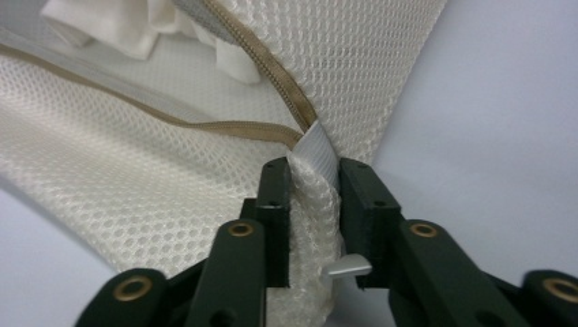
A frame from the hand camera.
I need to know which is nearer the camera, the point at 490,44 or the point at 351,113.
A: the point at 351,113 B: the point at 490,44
A
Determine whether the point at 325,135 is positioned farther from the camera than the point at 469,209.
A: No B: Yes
A
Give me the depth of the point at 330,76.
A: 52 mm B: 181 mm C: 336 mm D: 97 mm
D
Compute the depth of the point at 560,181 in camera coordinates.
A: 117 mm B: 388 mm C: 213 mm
A
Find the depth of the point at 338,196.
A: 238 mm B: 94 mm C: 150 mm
B
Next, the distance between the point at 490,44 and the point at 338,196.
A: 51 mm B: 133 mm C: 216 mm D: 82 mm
B
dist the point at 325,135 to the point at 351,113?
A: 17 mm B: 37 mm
A
